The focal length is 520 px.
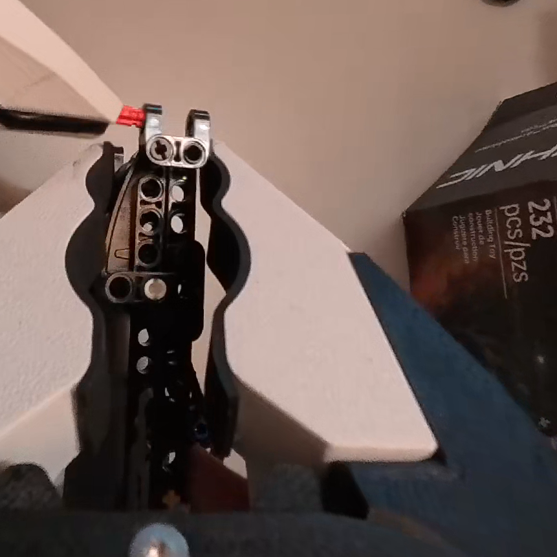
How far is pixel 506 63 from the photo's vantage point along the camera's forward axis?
277 millimetres

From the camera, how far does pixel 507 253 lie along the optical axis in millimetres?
196

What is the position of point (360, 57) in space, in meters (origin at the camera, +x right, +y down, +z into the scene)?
(0.033, -0.099, 0.231)

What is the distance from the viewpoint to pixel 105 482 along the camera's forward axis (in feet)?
0.417

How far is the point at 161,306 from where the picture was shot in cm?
12.3

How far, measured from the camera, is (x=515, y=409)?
0.263 ft

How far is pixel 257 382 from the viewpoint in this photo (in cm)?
7.5

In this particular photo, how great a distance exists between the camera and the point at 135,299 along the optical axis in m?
0.118

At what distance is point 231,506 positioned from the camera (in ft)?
0.404

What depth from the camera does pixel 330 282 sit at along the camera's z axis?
0.093m
